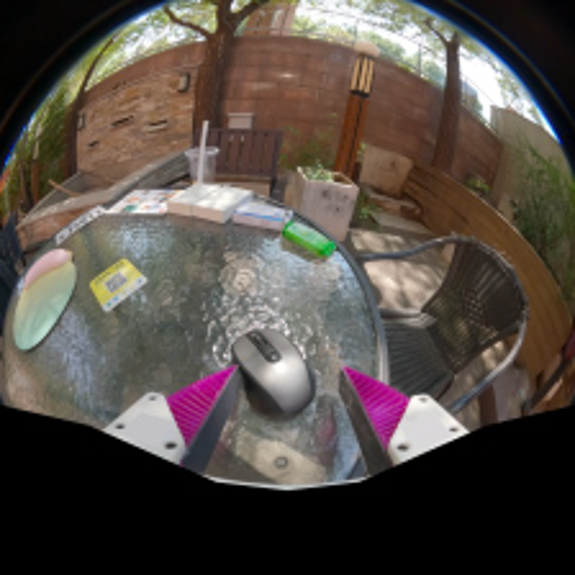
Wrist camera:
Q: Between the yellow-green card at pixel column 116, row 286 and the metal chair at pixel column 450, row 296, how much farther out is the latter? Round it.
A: The metal chair at pixel column 450, row 296 sits 41 cm further back.
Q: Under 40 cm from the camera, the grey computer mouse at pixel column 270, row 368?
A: Yes
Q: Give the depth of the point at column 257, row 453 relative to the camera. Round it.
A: About 15 cm.
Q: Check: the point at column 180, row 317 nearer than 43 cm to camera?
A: Yes
